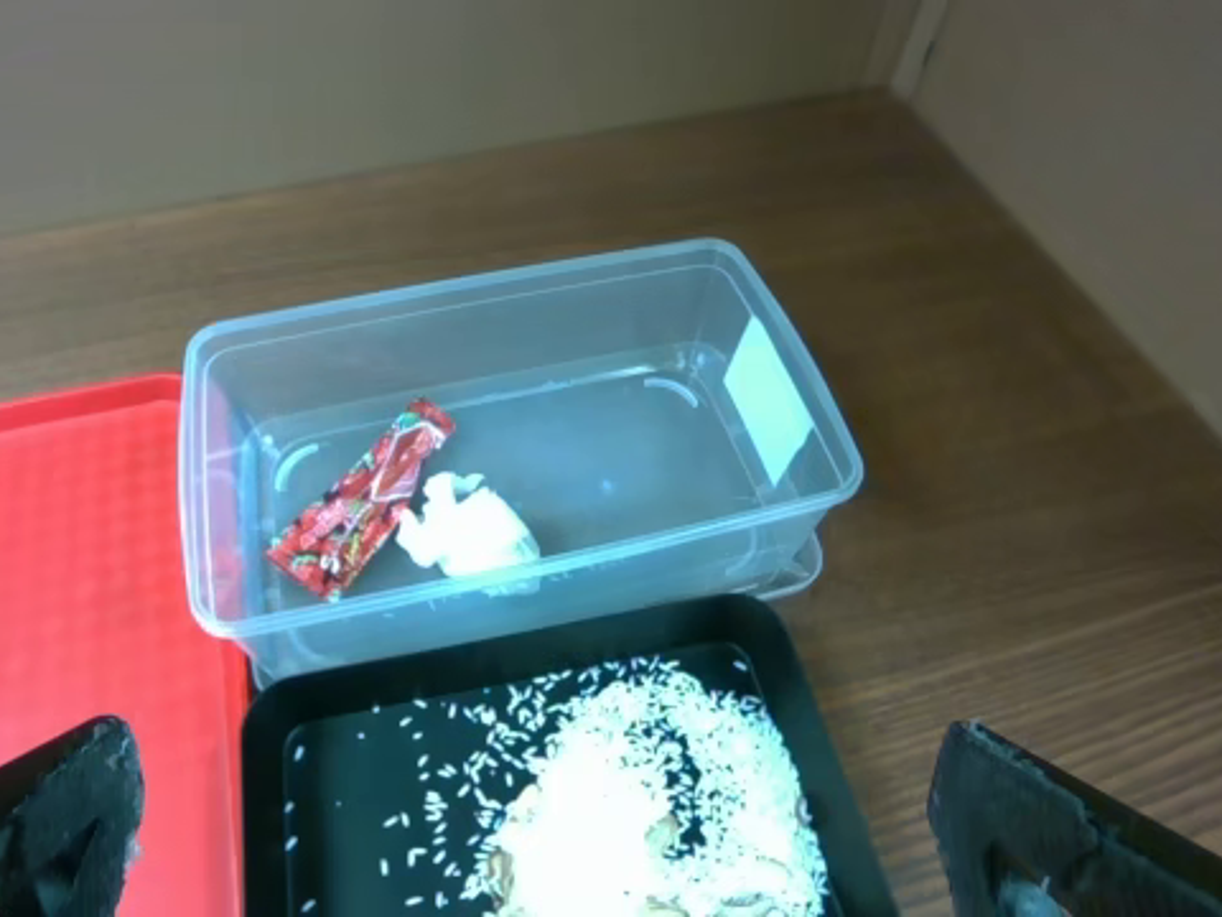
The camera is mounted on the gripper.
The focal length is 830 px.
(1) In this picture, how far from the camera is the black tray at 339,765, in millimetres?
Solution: Depth: 407 mm.
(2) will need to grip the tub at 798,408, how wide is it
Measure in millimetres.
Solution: Best guess: 194 mm.
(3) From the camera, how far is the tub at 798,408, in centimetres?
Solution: About 43.3 cm from the camera.
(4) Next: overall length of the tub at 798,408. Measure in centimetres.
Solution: 31.6 cm.
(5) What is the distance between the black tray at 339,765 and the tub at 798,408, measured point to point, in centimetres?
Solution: I get 29.5 cm.
